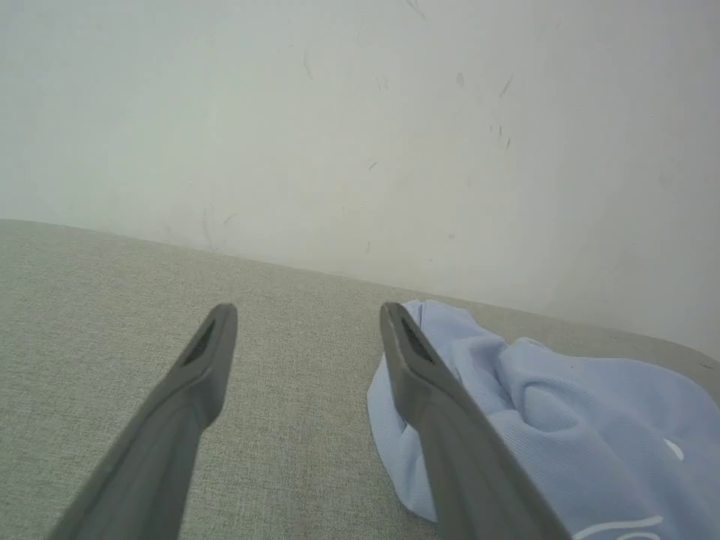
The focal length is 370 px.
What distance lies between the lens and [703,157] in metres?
0.590

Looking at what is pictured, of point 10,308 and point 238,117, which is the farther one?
point 238,117

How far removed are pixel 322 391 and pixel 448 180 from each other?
409mm

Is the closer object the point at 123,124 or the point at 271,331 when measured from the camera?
the point at 271,331

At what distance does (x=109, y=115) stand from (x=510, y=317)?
0.609 m

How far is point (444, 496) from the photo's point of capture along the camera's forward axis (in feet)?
0.215

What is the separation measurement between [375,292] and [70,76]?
504 mm

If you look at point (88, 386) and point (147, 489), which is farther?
point (88, 386)

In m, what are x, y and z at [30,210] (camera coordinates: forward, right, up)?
(0.533, -0.526, 0.095)

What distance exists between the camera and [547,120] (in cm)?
54.4

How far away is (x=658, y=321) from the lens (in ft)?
2.437

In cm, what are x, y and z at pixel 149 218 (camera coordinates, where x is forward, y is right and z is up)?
(56.0, -33.5, 8.1)

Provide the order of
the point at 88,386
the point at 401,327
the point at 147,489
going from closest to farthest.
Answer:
1. the point at 147,489
2. the point at 401,327
3. the point at 88,386

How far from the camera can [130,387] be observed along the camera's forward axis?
0.226 meters

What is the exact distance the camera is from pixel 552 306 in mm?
702

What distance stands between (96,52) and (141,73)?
0.062 meters

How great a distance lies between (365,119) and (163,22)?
290mm

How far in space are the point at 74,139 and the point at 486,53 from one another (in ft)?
1.930

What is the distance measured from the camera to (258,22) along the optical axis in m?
0.452

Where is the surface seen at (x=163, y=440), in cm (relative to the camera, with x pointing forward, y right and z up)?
(6.2, -3.4, -3.0)

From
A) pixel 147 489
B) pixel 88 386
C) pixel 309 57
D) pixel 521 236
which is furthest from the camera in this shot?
pixel 521 236

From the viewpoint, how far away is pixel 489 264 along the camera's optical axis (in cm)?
64.8

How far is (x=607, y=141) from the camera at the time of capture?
565 millimetres
